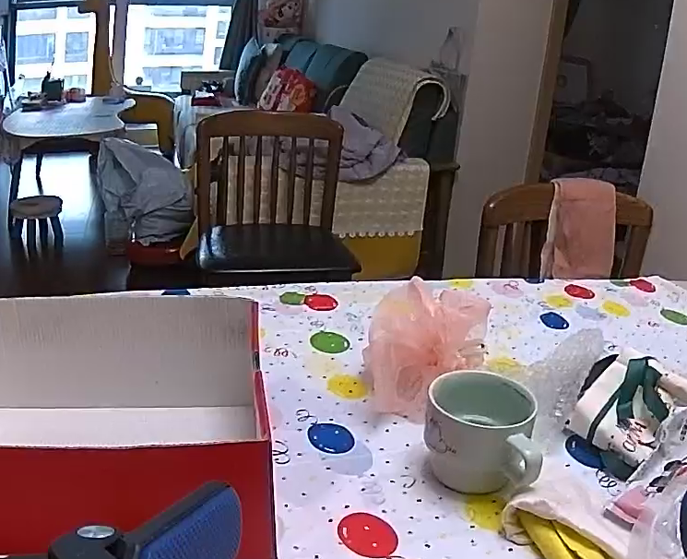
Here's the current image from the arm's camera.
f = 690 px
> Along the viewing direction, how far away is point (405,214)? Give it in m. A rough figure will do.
2.3
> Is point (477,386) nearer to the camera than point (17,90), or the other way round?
point (477,386)
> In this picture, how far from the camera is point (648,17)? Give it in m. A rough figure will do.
3.9
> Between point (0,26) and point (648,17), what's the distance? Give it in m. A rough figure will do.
4.5
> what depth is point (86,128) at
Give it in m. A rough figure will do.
3.2
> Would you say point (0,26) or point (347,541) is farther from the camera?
point (0,26)
